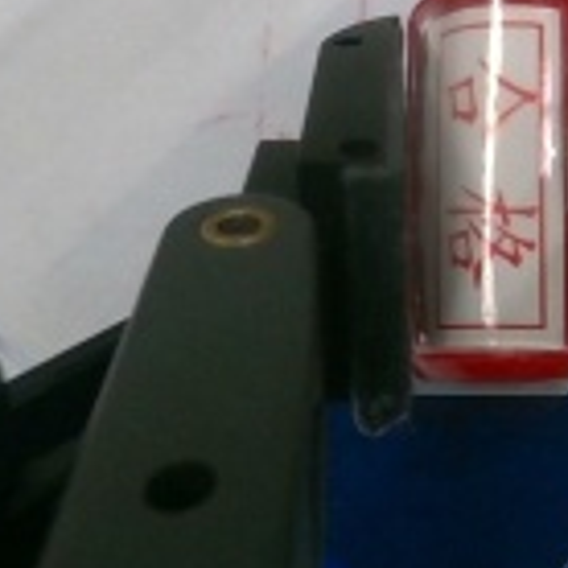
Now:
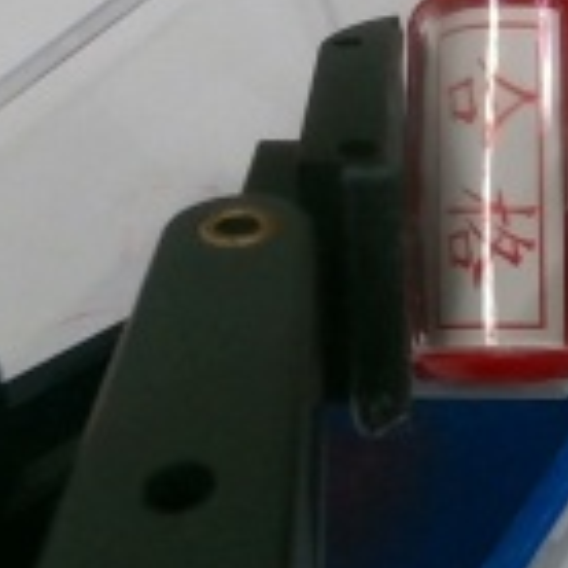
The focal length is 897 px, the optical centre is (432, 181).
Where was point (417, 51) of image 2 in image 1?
on the gripper
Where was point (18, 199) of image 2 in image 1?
out of view
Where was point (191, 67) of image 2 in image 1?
out of view
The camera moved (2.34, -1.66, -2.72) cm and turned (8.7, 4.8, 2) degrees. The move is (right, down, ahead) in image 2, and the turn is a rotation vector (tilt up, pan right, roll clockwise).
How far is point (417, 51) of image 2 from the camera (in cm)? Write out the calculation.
Match in image 1: it moves with the camera, so can't triangulate
Depth by eye ~ 10.8 cm
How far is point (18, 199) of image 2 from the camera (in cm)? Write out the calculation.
Match in image 1: out of view, so can't triangulate
Depth by eye ~ 24.1 cm
